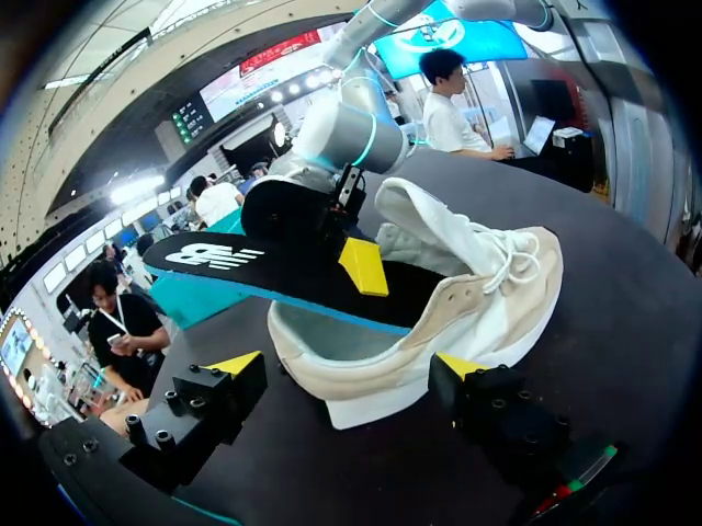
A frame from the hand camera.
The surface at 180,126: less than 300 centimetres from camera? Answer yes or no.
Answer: No.
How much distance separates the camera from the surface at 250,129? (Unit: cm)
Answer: I'd estimate 495.2 centimetres.
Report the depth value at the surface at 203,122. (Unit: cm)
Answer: Somewhere near 429.1 centimetres.
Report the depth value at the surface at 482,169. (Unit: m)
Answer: It's 0.491 metres away.
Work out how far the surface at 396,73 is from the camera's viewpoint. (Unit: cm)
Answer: Roughly 113.0 centimetres.
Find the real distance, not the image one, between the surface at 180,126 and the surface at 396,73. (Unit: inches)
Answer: Estimated: 243.3 inches.
